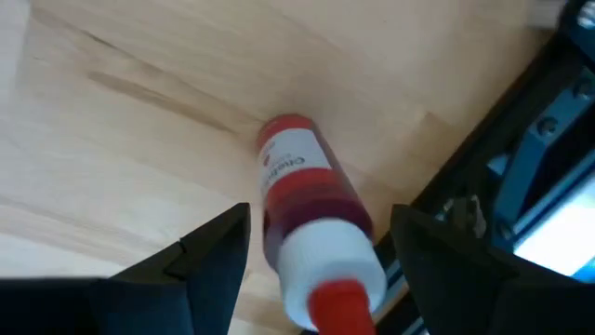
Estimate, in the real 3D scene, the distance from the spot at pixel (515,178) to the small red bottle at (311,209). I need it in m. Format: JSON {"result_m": 0.116}
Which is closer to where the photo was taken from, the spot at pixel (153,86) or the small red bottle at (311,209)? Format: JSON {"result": "small red bottle at (311,209)"}
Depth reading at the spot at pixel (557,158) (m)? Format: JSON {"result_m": 0.166}
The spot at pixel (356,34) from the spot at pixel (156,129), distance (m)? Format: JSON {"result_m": 0.104}
